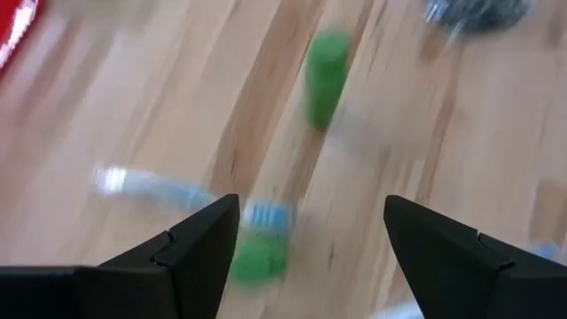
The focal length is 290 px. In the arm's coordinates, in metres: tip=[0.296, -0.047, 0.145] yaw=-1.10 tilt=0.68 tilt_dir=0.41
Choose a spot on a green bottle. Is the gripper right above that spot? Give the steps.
Green bottle: pixel (328, 53)
Going straight down, the gripper lands at: (290, 238)
Offset right in the image ≈ 0.017 m
Offset up in the image ≈ 0.096 m
Image right, in the arm's axes = (cos(yaw), sin(yaw)) = (cos(-1.10), sin(-1.10)) = (0.454, -0.891)
Image up, in the arm's axes = (-sin(yaw), cos(yaw)) = (0.891, 0.454)
Move = offset right · image right + offset up · image up = 0.017 · (0.454, -0.891) + 0.096 · (0.891, 0.454) = (0.093, 0.028) m
Goal = tip + move = (0.296, -0.047) + (0.093, 0.028) = (0.389, -0.019) m
Distance to move = √(0.093² + 0.028²) = 0.097 m
Lined up (within 0.02 m)? 0.097 ≥ 0.02, so no
